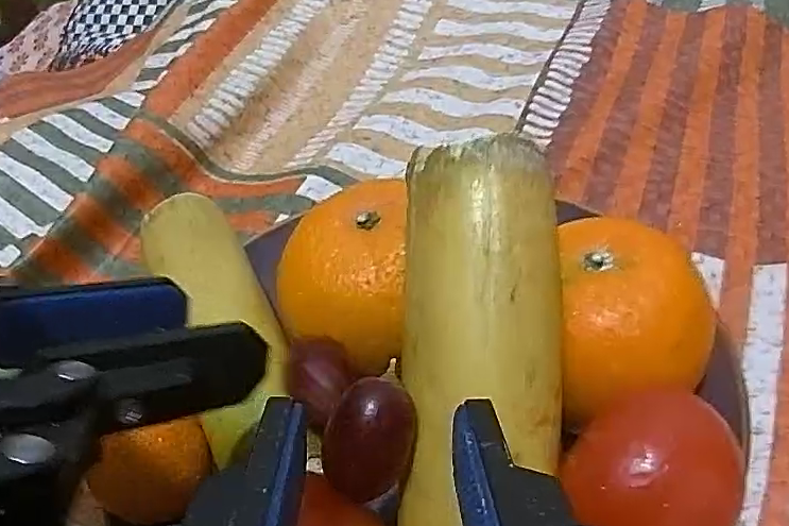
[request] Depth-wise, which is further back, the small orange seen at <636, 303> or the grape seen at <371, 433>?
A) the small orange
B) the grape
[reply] A
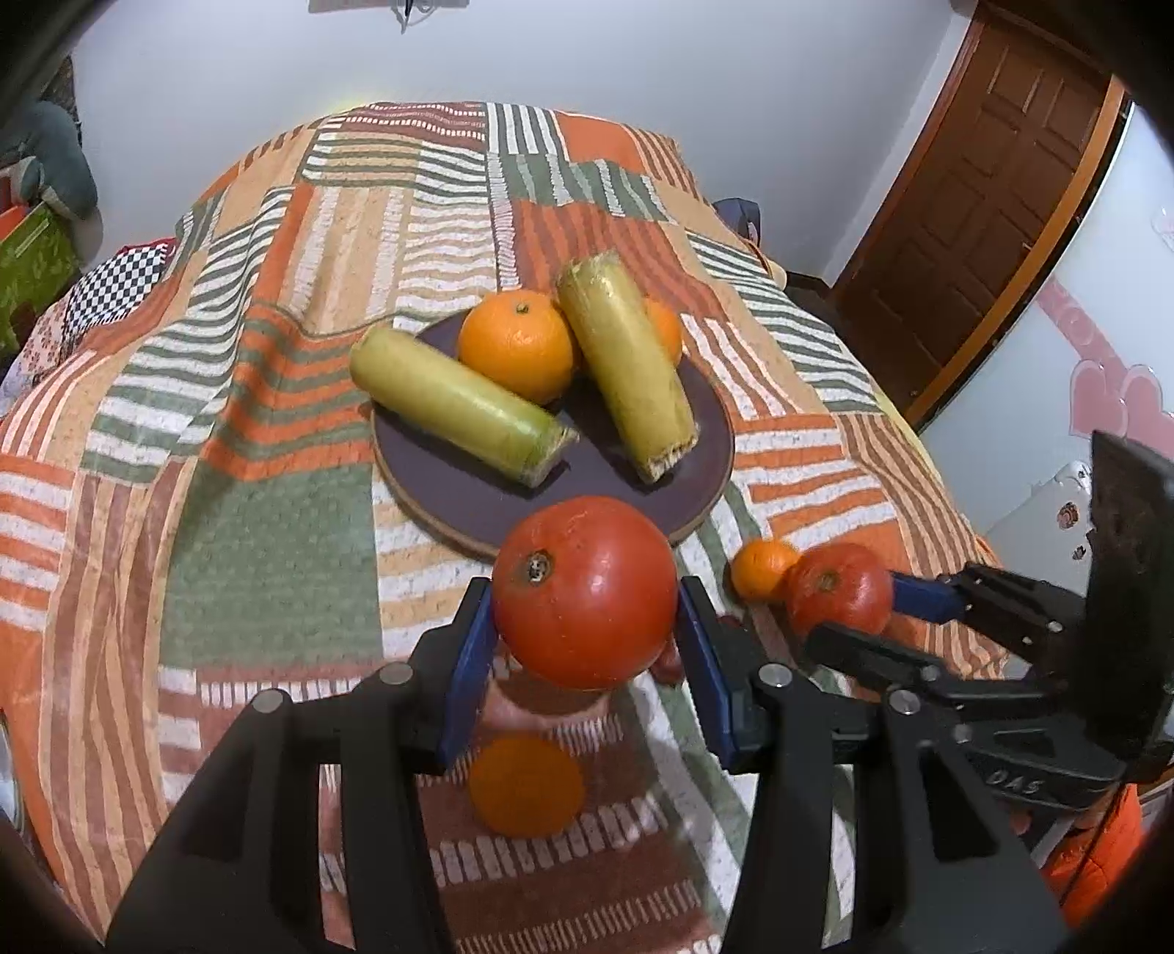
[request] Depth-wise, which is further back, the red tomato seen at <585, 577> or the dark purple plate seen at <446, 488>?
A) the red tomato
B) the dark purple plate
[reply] B
